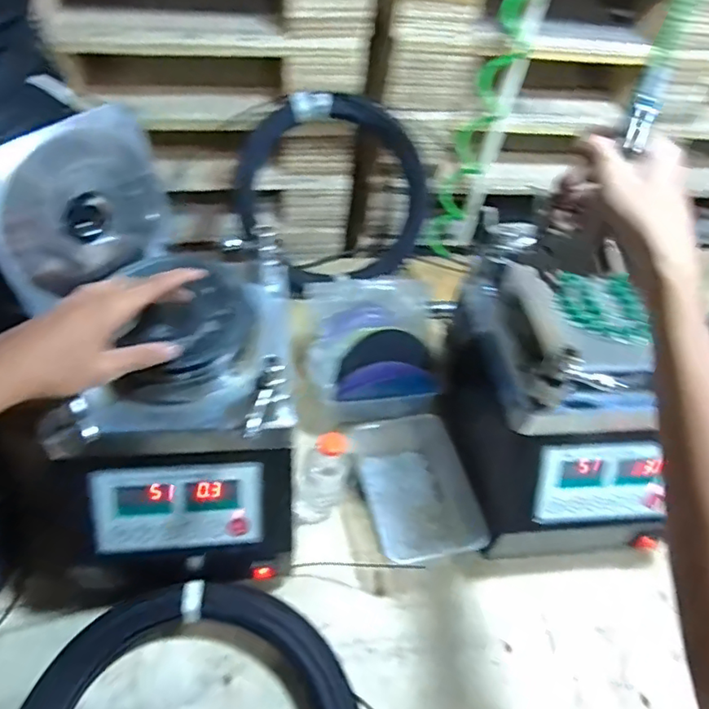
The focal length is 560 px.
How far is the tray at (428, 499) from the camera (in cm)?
69.2
